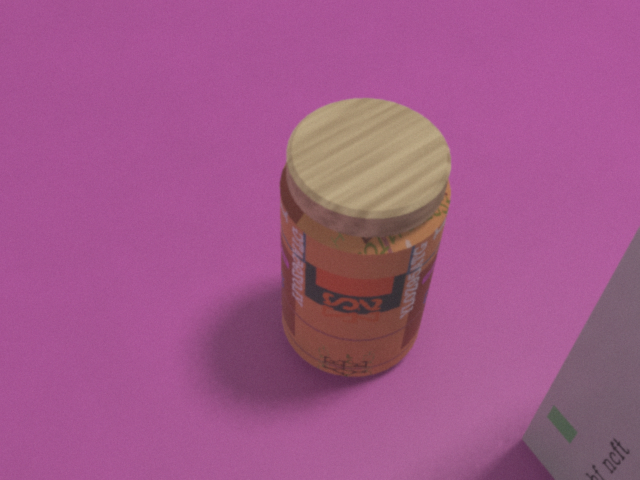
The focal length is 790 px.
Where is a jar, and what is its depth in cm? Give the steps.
Position in the image: (360, 232)
Opposite edges: (281, 237), (441, 237)
Apparent span = 441 - 281 = 160 px
Physical span ≈ 6.5 cm
Distance from the camera = focal length * physical span / apparent span = 790 * 6.5 / 160 = 32.1 cm
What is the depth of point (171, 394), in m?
0.373
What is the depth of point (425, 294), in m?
0.351
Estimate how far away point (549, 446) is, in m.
0.344
